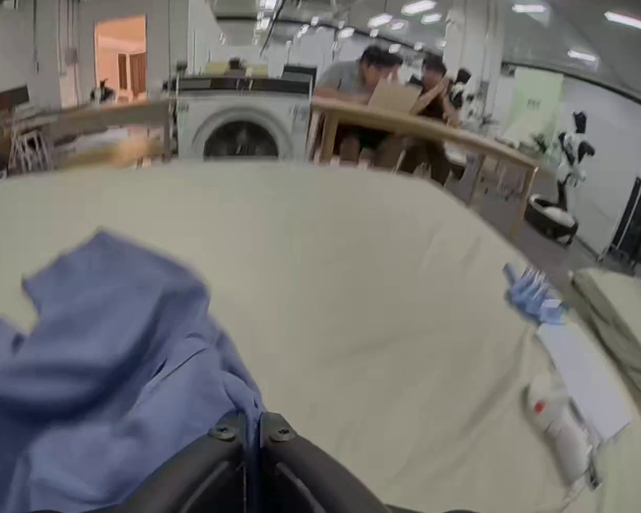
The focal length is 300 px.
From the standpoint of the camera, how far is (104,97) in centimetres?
238.4

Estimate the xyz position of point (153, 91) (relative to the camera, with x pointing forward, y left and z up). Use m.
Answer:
(4.631, 3.049, 3.405)

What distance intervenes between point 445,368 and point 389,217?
15.16 inches

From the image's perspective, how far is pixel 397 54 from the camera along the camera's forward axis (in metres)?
1.700

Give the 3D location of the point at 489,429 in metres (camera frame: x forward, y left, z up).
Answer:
(0.237, -0.181, -0.162)

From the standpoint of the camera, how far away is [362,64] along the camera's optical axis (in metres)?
1.742

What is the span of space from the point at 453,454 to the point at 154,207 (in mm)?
588

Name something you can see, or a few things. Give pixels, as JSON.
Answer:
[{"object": "shirt", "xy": [53, 374]}]

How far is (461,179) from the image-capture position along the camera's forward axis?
12.932 feet

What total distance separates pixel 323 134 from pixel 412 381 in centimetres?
130.2

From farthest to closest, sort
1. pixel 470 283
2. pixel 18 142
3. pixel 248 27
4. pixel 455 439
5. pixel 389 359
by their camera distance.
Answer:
pixel 248 27 → pixel 18 142 → pixel 470 283 → pixel 389 359 → pixel 455 439

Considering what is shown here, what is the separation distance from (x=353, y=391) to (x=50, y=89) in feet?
21.449

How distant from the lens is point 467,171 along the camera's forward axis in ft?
13.047

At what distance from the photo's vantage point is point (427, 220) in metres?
0.664

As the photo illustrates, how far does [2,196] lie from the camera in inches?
19.26

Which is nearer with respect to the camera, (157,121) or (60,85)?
(157,121)

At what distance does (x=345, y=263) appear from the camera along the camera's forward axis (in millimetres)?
435

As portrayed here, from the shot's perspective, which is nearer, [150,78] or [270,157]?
[270,157]
